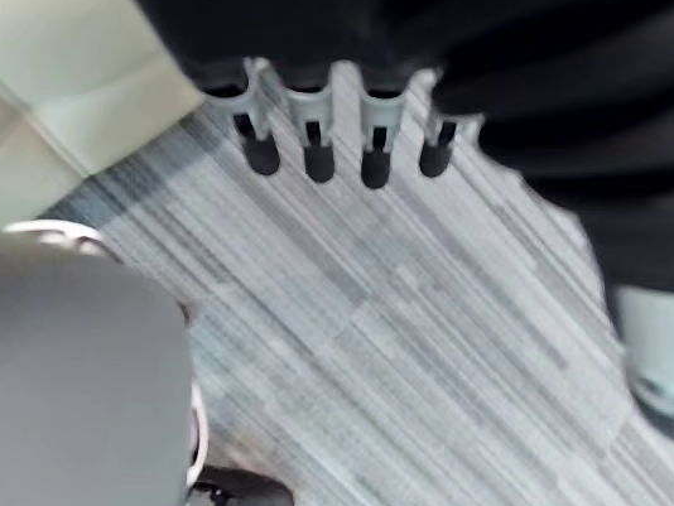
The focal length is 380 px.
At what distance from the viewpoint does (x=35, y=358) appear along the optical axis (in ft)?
0.514

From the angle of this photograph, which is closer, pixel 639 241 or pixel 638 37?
pixel 638 37

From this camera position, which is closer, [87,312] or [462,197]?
[87,312]

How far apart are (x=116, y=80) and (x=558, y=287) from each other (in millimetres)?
761

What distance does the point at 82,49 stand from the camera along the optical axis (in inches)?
12.17

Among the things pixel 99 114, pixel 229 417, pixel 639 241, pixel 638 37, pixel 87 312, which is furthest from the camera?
pixel 229 417

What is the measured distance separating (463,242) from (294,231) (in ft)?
1.019

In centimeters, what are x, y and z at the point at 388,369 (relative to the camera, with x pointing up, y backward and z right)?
(-19.0, -62.2, 8.5)

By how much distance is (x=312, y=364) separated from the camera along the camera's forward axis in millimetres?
598

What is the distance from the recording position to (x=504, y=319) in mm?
682

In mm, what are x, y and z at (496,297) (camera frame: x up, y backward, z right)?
(-82, -686, 297)

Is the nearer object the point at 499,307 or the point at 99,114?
the point at 99,114

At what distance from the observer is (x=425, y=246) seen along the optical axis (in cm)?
67.1

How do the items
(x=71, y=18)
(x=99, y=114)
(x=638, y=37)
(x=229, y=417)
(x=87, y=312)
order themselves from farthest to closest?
(x=229, y=417)
(x=99, y=114)
(x=71, y=18)
(x=87, y=312)
(x=638, y=37)

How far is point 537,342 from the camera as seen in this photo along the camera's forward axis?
0.689 meters

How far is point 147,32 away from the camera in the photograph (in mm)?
337

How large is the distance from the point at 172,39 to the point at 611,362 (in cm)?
89.0

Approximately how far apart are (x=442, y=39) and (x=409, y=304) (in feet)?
1.878

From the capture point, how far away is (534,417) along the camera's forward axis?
664 mm

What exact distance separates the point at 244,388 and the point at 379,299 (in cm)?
24.4

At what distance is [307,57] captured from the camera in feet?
0.429

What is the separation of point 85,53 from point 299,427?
0.512 m

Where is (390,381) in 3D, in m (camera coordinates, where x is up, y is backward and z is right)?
(-0.210, -0.620, 0.088)
